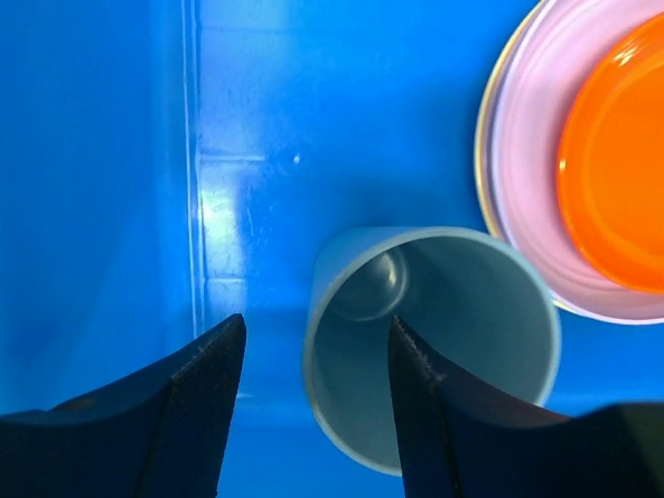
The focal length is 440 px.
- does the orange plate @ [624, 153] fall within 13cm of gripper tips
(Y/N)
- N.
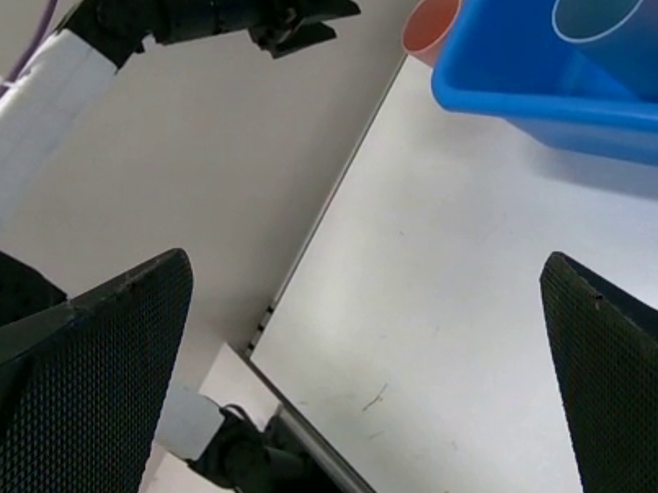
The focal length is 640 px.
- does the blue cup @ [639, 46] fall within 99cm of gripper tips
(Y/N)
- Y.
